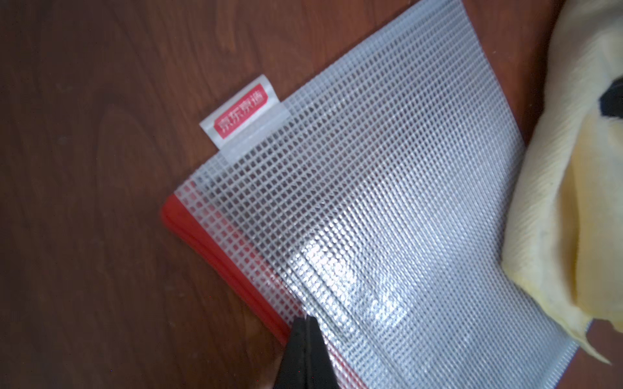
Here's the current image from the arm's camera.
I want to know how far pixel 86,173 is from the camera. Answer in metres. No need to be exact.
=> 0.08 metres
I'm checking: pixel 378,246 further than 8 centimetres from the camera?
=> Yes
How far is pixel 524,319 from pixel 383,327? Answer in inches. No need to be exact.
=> 4 inches
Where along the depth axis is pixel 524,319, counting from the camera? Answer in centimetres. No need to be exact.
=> 13 centimetres
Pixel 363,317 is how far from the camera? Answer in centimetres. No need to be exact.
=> 10 centimetres
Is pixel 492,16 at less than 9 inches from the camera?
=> Yes
